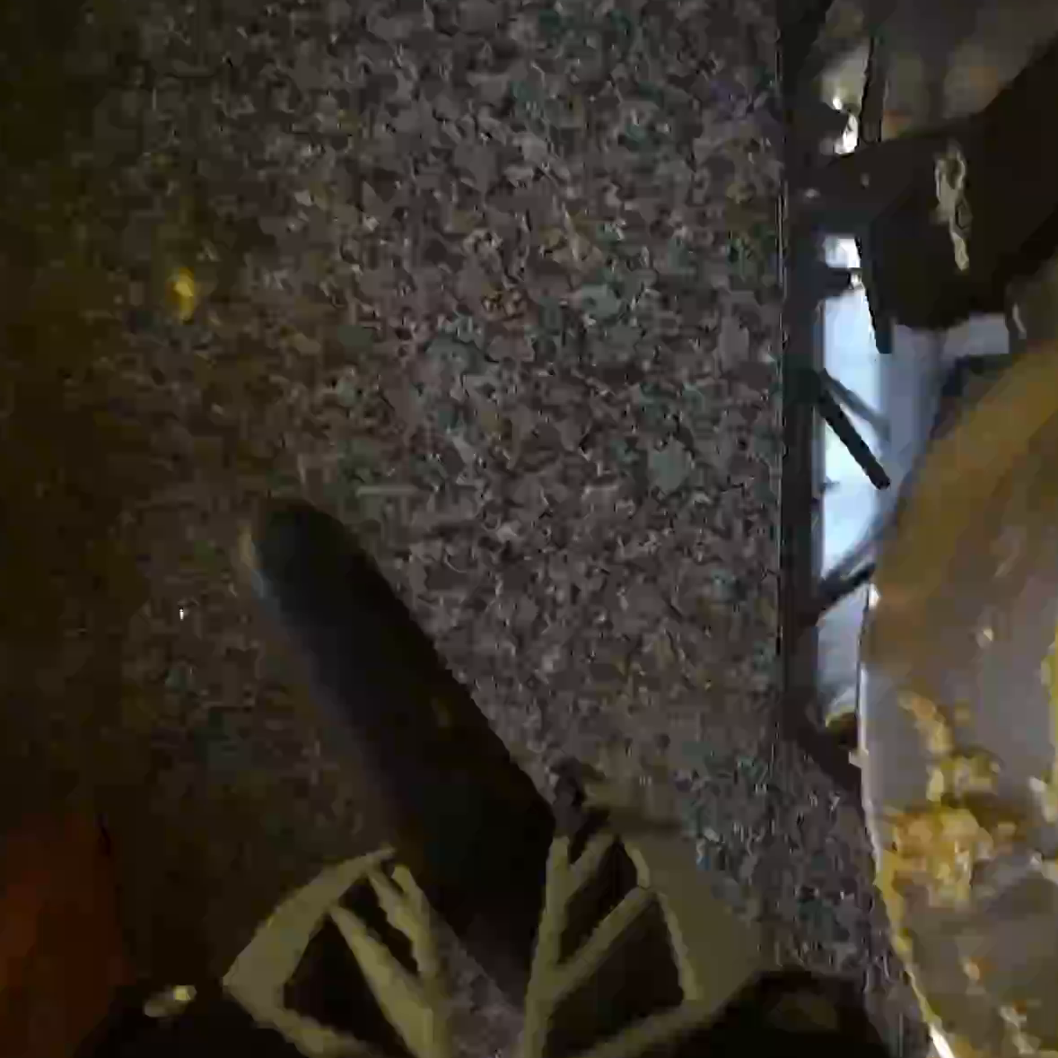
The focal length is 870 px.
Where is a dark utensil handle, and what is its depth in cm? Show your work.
Position in the image: (459, 804)
Edges: (359, 773), (472, 701)
Apparent span = √((472 - 359)² + (773 - 701)²) = 134 px
Physical span ≈ 1.7 cm
Depth = focal length · physical span / apparent span = 870 · 1.7 / 134 = 11.0 cm
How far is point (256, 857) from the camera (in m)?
0.56
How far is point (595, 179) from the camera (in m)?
0.50
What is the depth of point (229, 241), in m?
0.47
